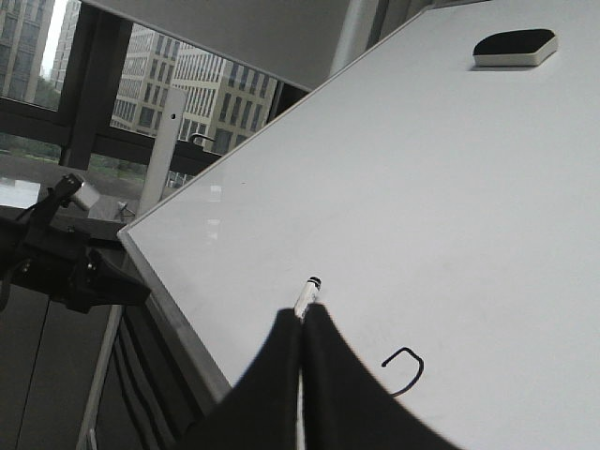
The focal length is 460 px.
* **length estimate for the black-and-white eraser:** 12 cm
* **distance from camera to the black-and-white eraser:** 66 cm
